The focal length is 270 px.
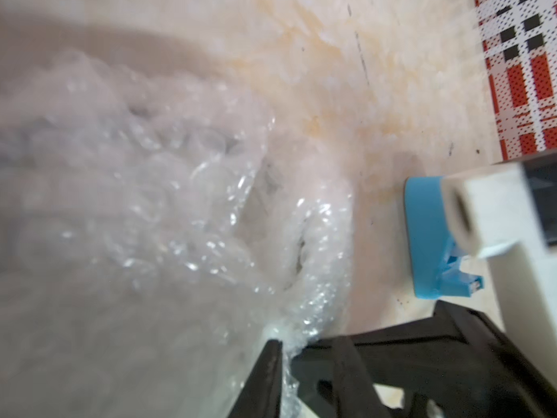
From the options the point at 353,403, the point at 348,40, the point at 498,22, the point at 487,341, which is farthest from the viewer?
the point at 498,22

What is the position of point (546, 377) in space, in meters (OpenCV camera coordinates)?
(0.106, 0.062, 0.098)

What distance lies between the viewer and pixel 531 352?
0.344ft

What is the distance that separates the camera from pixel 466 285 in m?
0.212

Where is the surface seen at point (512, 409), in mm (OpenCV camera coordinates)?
(83, 67, 90)

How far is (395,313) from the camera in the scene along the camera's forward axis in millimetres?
208

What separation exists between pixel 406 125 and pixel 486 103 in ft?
0.917

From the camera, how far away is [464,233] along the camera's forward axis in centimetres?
10.2

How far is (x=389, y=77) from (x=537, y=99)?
42.0cm

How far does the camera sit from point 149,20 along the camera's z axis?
118mm

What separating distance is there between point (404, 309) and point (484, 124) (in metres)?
0.337

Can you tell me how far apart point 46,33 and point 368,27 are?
0.706 ft

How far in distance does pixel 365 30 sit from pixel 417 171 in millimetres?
126

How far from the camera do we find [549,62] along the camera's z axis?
40.9 cm

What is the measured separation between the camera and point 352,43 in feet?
0.663

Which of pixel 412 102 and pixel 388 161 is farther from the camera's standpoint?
pixel 412 102

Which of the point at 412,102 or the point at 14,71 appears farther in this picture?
the point at 412,102

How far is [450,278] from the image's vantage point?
0.218 metres

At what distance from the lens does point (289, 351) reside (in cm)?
13.0

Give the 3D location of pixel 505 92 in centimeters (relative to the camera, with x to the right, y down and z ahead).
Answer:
(43.1, -20.7, 46.4)

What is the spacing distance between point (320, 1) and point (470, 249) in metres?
0.181

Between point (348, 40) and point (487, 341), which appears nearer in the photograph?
point (487, 341)

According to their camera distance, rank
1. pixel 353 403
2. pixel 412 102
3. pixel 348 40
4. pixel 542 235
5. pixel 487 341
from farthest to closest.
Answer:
pixel 412 102
pixel 348 40
pixel 487 341
pixel 542 235
pixel 353 403
